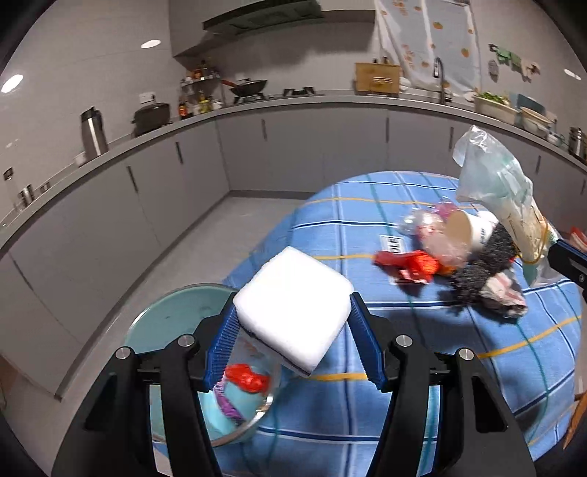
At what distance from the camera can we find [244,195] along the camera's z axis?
6.220 feet

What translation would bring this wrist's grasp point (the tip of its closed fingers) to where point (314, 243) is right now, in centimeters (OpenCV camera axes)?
(3.0, -3.2, 19.5)

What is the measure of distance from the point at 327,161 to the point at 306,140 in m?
0.20

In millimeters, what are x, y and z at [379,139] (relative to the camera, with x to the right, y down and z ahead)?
(550, -651, 1270)

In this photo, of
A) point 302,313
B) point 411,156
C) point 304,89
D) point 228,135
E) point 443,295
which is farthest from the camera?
point 228,135

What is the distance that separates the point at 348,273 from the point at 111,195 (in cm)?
117.8

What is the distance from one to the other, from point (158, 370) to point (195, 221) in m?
1.68

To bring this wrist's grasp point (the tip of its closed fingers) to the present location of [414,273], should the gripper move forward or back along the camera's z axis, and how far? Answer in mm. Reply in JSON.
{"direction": "forward", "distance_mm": 98}

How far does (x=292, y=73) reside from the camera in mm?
1597

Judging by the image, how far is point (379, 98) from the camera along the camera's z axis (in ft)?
3.61

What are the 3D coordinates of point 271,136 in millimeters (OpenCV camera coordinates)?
(-160, -749, 1493)

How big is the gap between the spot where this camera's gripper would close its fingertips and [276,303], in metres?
0.02

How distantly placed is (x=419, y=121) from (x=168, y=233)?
5.712 ft

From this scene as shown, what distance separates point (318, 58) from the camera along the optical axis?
4.785ft

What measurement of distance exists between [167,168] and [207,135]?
1.525 feet

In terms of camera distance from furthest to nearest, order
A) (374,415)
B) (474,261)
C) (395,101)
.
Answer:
(395,101) → (474,261) → (374,415)

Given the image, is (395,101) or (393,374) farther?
(395,101)

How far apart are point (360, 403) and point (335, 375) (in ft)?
0.12

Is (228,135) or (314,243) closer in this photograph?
(314,243)

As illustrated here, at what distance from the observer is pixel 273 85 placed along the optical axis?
5.602 ft

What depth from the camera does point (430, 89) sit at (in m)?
1.31

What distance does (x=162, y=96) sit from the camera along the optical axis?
1.48 meters

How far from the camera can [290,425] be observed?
17.8cm

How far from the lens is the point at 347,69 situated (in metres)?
1.45

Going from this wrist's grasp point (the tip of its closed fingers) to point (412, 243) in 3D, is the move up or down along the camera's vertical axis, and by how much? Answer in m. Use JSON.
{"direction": "up", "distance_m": 0.031}

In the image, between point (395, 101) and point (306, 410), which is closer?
point (306, 410)

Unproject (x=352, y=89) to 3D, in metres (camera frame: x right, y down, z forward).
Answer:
(0.498, -1.278, 1.556)
